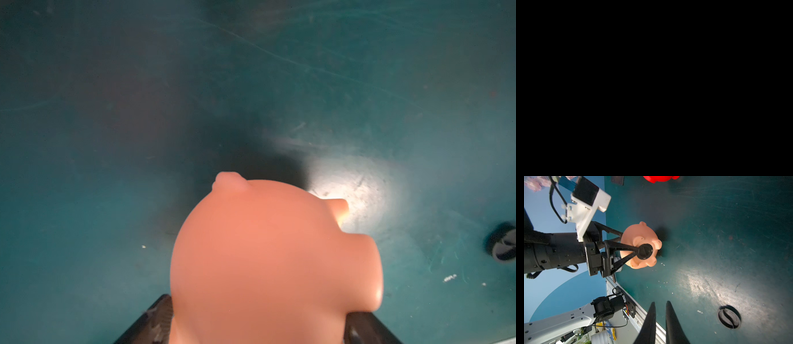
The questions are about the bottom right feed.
How far does the TCP still need to travel forward to reach the level of the black plug at column 644, row 251? (in m) No need to be exact. Tell me briefly. About 0.15 m.
Give me the side offset to the black plug at column 644, row 251, measured from the fingertips. (in m) No need to be exact. Tell me briefly. For the black plug at column 644, row 251: 0.03 m left.
